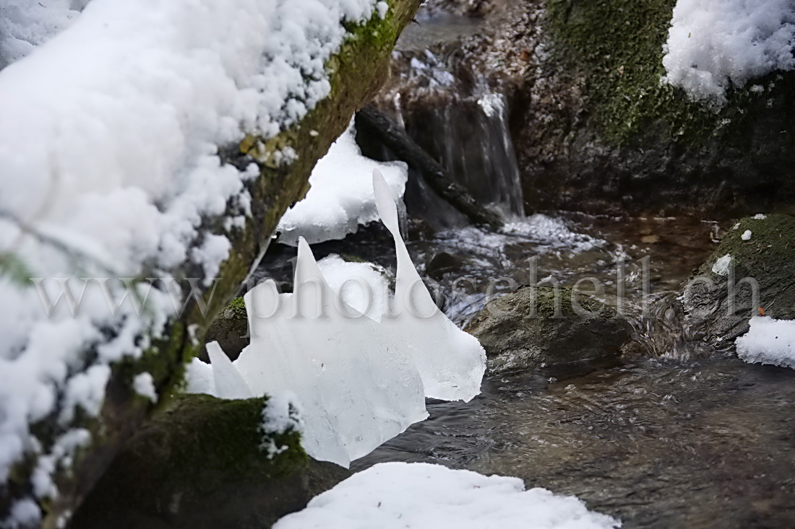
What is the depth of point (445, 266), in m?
6.355
